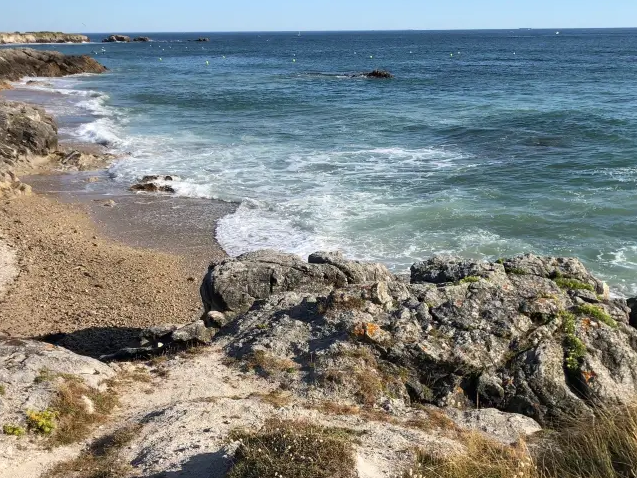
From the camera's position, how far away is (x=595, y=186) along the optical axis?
24.6 metres

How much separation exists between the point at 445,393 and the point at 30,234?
16.0 metres

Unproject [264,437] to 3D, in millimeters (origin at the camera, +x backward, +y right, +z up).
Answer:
(-6763, -585, -2160)

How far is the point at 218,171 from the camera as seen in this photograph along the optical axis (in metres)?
29.2

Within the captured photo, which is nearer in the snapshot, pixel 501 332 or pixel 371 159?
pixel 501 332

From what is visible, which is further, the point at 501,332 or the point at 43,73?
the point at 43,73

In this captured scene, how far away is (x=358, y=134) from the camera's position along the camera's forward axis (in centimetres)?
3807

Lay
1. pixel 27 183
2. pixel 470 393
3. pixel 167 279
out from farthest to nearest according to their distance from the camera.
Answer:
pixel 27 183, pixel 167 279, pixel 470 393

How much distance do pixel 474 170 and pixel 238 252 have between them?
44.4 feet

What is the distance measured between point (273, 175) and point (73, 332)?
1571 centimetres

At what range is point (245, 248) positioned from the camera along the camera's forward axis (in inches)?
754

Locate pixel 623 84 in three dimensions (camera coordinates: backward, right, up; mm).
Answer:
(-57777, 28721, 14551)

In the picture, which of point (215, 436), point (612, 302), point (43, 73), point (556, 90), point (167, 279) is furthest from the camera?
point (43, 73)

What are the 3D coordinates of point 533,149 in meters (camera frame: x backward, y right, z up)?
(-31.58, 11.02, 4.59)

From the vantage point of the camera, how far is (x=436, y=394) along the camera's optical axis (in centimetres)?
908

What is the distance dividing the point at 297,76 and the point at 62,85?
26777mm

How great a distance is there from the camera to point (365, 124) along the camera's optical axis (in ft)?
136

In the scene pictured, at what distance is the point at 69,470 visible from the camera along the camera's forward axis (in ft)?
23.9

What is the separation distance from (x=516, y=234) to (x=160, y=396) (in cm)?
1374

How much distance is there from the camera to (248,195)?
25089mm

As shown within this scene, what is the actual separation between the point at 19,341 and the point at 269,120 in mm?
34995

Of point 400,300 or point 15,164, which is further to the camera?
point 15,164

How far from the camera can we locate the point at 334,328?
10214mm
